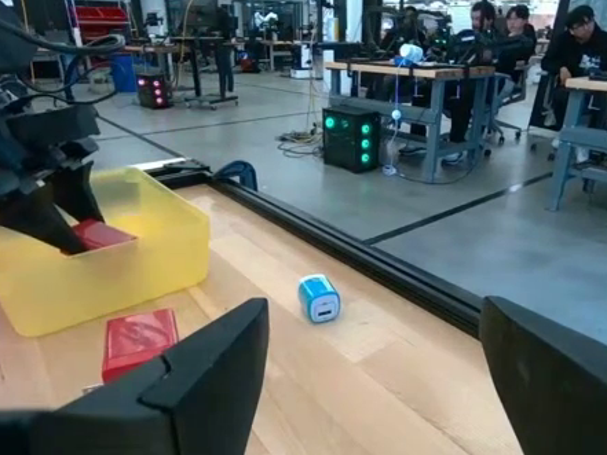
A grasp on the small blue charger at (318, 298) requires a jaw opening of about 36 mm.
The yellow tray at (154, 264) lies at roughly 426 mm from the camera.
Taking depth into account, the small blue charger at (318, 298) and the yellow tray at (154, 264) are 167 mm apart.
